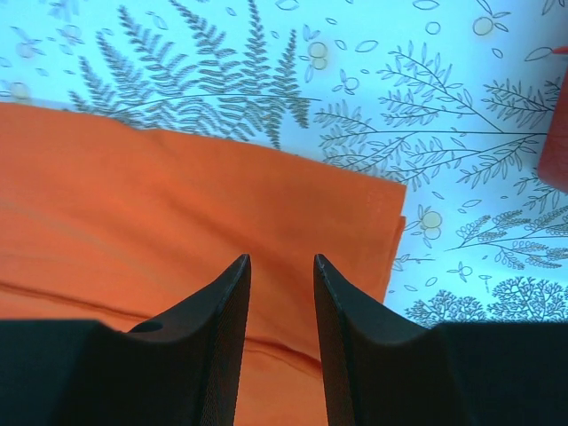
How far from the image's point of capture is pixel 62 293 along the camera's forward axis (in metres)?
0.239

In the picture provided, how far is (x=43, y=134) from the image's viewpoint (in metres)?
0.208

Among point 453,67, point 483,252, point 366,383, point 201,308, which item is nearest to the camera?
point 366,383

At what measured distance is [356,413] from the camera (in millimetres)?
67

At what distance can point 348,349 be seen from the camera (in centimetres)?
6.7

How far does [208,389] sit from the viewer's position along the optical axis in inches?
2.69

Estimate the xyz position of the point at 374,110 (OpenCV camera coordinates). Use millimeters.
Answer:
(47, -56, 181)

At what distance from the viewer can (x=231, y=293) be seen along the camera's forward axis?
3.93 inches

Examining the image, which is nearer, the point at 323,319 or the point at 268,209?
the point at 323,319

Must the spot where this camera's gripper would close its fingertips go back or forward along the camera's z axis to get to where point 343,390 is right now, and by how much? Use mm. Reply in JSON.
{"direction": "back", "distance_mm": 78}

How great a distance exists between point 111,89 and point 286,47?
0.105m

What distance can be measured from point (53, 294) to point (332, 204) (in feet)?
0.667

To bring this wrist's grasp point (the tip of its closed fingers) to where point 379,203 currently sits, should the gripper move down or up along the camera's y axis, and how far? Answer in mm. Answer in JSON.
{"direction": "up", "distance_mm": 26}

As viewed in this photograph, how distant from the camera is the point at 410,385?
4.3cm

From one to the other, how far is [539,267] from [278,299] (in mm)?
147

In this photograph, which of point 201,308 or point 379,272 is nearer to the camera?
point 201,308

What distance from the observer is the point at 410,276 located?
0.203m

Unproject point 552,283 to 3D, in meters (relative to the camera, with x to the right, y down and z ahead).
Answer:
(0.148, 0.037, 0.191)

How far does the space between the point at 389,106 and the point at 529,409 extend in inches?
6.73

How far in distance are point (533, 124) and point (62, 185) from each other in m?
0.265

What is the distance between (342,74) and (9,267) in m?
0.260

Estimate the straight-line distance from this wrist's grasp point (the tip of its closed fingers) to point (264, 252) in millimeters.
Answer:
59

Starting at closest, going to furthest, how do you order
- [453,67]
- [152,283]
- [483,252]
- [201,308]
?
[201,308] → [453,67] → [483,252] → [152,283]

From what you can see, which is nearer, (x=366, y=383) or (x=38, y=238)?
(x=366, y=383)

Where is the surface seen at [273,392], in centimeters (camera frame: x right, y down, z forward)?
(-0.7, 11.2, 22.1)

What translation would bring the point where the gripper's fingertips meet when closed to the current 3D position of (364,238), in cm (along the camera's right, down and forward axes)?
(4.6, -0.7, 4.7)

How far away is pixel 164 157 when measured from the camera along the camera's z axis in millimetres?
203
